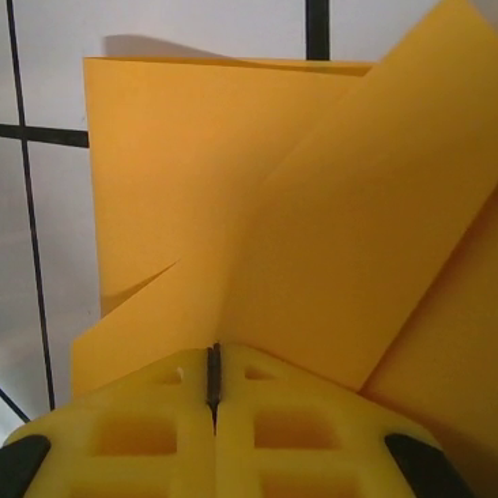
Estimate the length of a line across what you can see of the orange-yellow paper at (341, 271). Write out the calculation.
True span ≈ 2.7 cm
Edge pixels: (262, 186), (397, 331)
Span in pixels = √((397 - 262)² + (331 - 186)²) = 198 px
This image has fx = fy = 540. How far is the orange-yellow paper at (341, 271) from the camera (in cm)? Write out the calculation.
Distance = focal length · true span / span in pixels = 540 · 2.7 / 198 = 7.4 cm
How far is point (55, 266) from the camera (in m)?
0.147
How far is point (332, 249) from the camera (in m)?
0.074
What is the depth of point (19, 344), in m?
0.178
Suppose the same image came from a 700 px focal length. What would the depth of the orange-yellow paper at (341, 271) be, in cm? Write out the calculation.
Distance = focal length · true span / span in pixels = 700 · 2.7 / 198 = 9.5 cm
